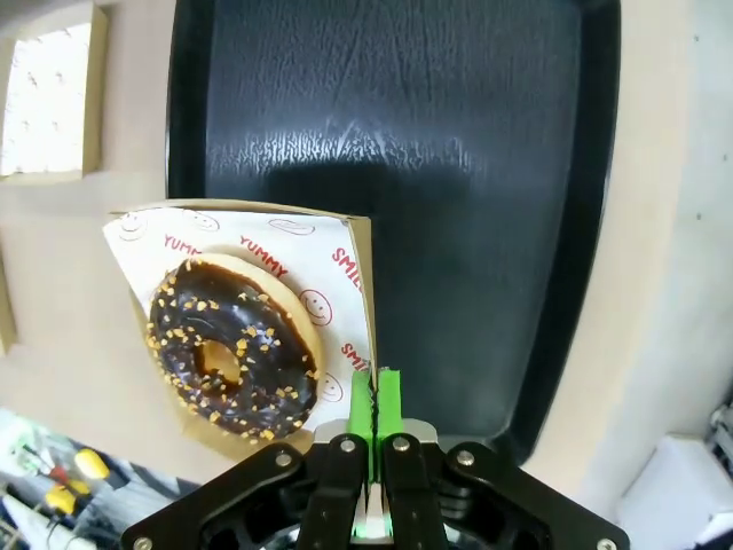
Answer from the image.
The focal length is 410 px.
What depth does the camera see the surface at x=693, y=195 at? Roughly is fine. 1.01 m
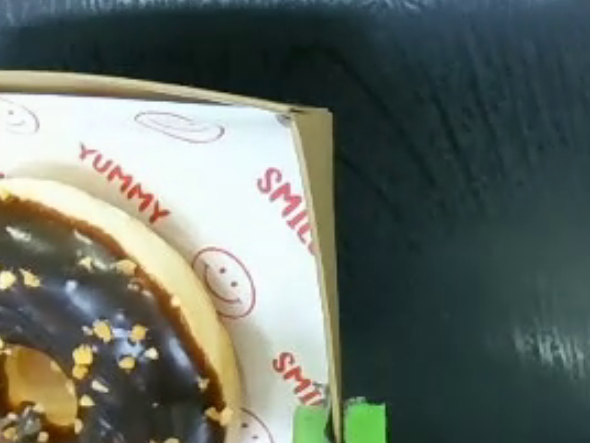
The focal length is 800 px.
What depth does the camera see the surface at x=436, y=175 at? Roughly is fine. 0.22 m
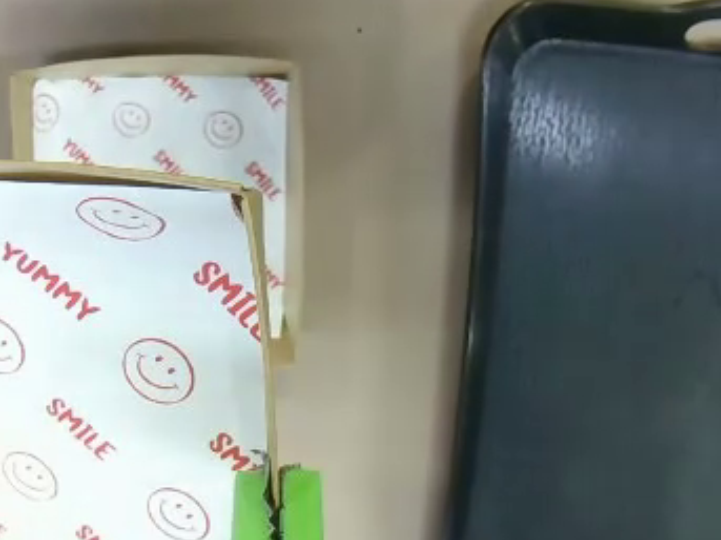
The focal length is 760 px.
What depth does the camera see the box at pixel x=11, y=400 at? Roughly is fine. 0.15 m
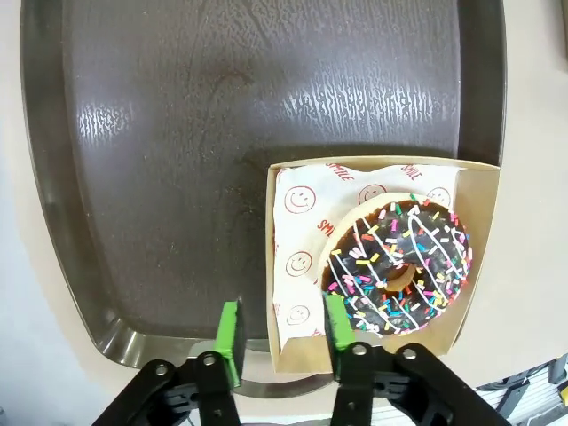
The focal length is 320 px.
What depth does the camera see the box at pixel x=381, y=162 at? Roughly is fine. 0.16 m
